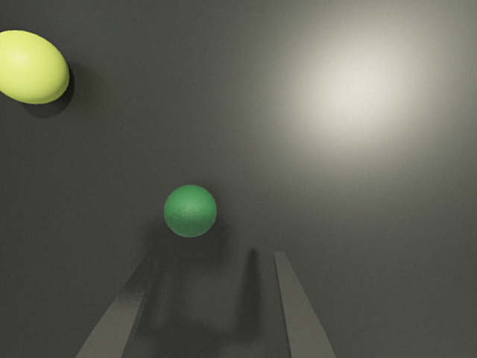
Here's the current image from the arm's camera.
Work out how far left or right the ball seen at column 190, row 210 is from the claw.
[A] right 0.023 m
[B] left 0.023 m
[B]
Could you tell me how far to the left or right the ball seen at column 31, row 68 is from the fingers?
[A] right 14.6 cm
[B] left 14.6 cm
[B]
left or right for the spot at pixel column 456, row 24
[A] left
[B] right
[B]
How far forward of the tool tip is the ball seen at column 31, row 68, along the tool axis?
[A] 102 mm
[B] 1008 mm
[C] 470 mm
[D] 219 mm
[A]
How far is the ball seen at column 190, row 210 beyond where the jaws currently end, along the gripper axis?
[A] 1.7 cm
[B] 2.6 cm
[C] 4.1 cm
[C]
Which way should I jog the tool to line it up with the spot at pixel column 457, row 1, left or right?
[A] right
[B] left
[A]
